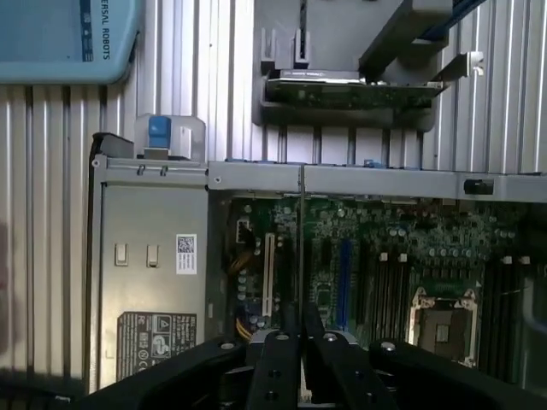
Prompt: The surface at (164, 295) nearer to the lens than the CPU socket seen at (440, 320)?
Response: yep

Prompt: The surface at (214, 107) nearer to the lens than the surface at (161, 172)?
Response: nope

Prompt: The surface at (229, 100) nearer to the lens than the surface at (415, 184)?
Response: nope

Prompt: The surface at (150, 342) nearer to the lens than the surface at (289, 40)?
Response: yep

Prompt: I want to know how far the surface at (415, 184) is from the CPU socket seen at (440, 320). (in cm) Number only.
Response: 23.1

